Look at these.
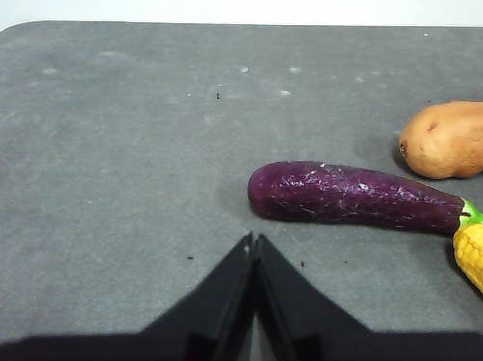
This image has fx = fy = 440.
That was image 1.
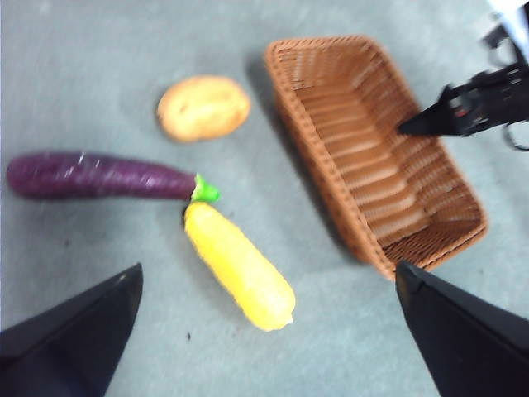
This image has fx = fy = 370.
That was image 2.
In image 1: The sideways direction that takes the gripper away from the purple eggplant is left.
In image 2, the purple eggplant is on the left.
